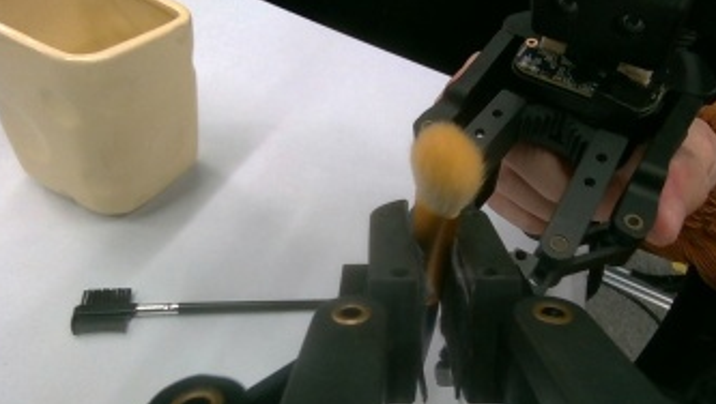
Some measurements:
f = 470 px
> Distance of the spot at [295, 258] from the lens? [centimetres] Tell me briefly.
The distance between the lens and the spot at [295, 258] is 29.5 cm.
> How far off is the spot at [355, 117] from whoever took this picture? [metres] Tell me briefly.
The spot at [355, 117] appears at a camera distance of 0.416 m.
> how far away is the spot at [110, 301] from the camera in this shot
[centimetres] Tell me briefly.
The spot at [110, 301] lies at roughly 24.8 cm from the camera.
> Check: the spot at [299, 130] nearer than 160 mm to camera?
no
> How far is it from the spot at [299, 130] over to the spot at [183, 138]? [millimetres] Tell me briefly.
From the spot at [299, 130] to the spot at [183, 138] it is 111 mm.
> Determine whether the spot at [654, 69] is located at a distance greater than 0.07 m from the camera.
yes
